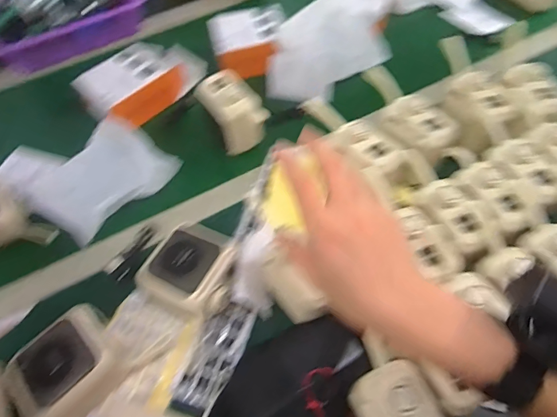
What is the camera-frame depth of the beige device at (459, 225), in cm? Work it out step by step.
Edges: (431, 182), (494, 250)
Physical size across the view ≈ 10.1 cm
Size in pixels = √((494 - 431)² + (250 - 182)²) = 93 px
Focal length ≈ 400 px
Depth = focal length × physical size / size in pixels = 400 × 10.1 / 93 = 43.4 cm
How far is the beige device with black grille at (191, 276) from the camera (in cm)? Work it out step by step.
Edges: (141, 266), (227, 303)
Physical size across the view ≈ 10.8 cm
Size in pixels = √((227 - 141)² + (303 - 266)²) = 94 px
Depth = focal length × physical size / size in pixels = 400 × 10.8 / 94 = 46.0 cm
